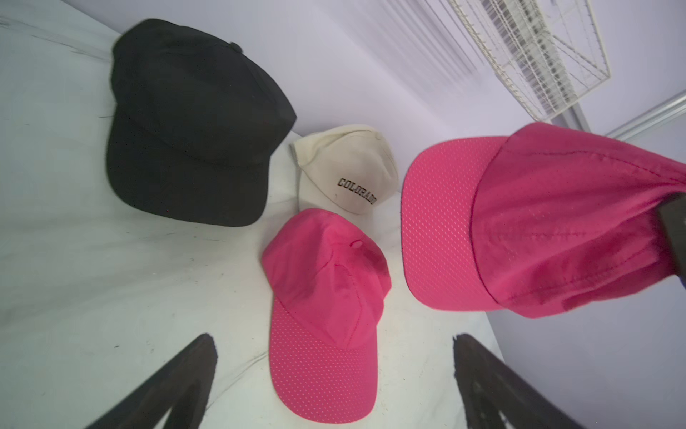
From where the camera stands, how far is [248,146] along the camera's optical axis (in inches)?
12.31

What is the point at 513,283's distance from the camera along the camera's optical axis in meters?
0.209

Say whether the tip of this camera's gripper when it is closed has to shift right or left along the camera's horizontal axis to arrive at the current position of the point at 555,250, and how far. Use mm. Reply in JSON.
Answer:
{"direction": "right", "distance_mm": 169}

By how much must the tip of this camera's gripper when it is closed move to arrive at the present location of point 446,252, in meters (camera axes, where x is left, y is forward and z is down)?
(-0.101, 0.127, -0.015)

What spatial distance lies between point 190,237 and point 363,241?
21.1cm

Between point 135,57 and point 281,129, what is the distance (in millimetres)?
167

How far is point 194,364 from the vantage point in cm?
7.7

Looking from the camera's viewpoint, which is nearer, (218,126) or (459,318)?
(218,126)

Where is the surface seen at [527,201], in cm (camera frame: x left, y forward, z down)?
(-15.8, 20.0, -0.8)

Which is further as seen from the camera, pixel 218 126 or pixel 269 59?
pixel 269 59

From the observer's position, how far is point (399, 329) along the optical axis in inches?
16.65

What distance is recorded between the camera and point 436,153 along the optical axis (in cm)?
24.9

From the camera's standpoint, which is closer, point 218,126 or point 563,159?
point 563,159

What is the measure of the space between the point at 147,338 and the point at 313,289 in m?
0.158

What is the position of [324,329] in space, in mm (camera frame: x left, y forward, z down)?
(16, 289, 132)

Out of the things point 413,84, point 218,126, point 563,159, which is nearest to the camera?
point 563,159

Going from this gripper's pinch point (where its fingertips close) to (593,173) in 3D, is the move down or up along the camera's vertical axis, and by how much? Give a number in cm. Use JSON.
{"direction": "up", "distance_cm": 7.8}

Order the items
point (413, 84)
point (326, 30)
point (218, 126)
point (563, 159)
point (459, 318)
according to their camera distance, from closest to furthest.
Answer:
point (563, 159) → point (218, 126) → point (326, 30) → point (413, 84) → point (459, 318)

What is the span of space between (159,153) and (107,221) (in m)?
0.081

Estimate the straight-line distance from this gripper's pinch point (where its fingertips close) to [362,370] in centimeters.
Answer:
27.3

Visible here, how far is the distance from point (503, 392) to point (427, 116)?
0.554 meters

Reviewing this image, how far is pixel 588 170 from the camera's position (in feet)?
0.599

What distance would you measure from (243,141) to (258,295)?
0.593 feet

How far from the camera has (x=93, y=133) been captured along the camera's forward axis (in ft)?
0.882

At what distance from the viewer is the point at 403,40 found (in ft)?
1.381

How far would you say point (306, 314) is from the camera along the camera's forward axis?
0.290 metres

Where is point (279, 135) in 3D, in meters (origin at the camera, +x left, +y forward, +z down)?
(0.085, 0.353, -0.104)
